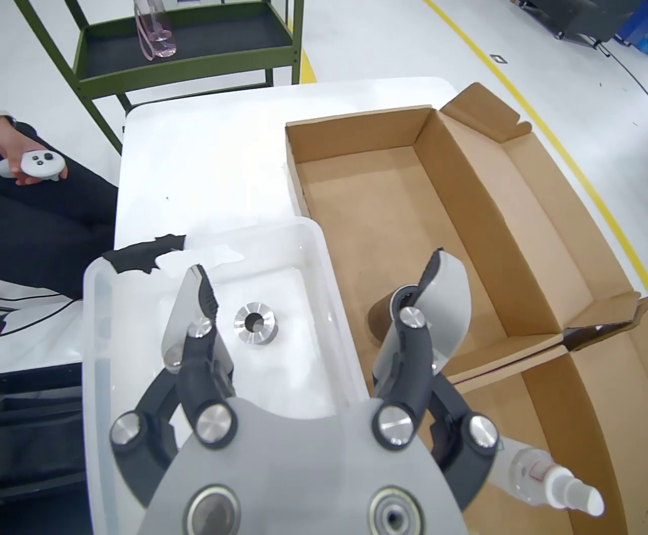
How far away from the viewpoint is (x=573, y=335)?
0.700ft

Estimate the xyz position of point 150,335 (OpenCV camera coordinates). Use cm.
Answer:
(-18.1, 8.6, 26.0)

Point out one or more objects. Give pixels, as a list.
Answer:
- metal ring [255, 322]

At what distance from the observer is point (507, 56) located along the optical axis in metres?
1.671

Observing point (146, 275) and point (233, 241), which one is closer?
point (233, 241)

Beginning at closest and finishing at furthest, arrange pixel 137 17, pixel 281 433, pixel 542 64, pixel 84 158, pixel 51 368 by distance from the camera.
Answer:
pixel 281 433
pixel 51 368
pixel 137 17
pixel 84 158
pixel 542 64

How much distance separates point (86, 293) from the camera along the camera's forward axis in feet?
0.600

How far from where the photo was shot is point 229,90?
100.7 centimetres

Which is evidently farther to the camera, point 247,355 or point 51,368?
point 51,368

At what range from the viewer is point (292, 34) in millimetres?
729

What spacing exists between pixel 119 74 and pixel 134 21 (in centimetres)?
32.1

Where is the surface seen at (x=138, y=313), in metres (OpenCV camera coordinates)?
(-0.198, 0.064, 0.266)

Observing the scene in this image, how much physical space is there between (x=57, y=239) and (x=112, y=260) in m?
0.404

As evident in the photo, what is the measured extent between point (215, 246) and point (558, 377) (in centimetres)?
35.8

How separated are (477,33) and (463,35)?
182 mm

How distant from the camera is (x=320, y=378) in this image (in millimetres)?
254

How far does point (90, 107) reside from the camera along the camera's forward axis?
0.634 m

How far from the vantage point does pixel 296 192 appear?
30.3 cm
